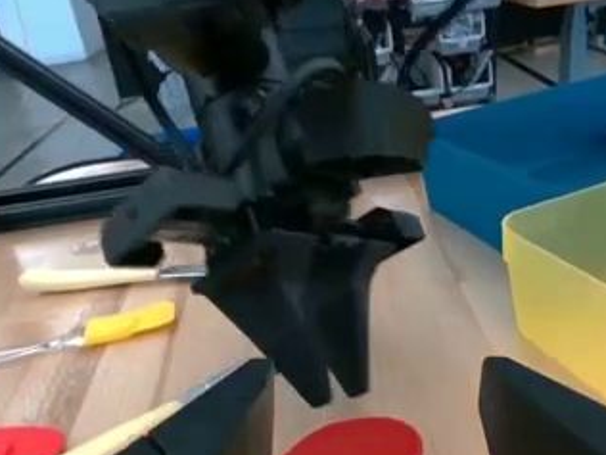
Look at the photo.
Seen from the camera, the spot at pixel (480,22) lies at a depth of 2.032 m.
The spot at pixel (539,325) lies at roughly 0.329 m from the camera.
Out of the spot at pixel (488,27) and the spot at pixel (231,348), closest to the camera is the spot at pixel (231,348).
